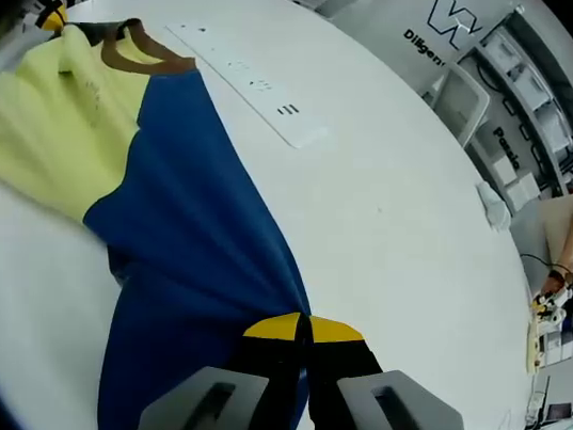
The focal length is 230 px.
[request] How far does the camera sit from the white marked sheet seen at column 253, row 90 (cm)?
[reply] 19.6 cm
[request] Which is the closer of the two, the point at column 307, row 101 or the point at column 316, row 290?
[reply] the point at column 316, row 290
[request] The point at column 206, row 196 and the white marked sheet seen at column 253, row 90: distance (cm)?
[reply] 13.5 cm
[request] Distance from camera to the point at column 162, row 50: does it exceed 37 cm? Return a boolean.
[reply] false
[request] Judging from the image, how far is the point at column 452, row 252 from the point at column 280, row 296 (cm)?
[reply] 24.3 cm
[request] Which is nearer to us in this shot, the point at column 206, row 196 or the point at column 414, row 311?
[reply] the point at column 206, row 196
[request] How far into the scene is the point at column 280, row 296, counting from the camera (cm)?
[reply] 11.7 cm
[request] 37 cm: is the point at column 452, row 252 farther than that from the camera? Return a boolean.
[reply] false
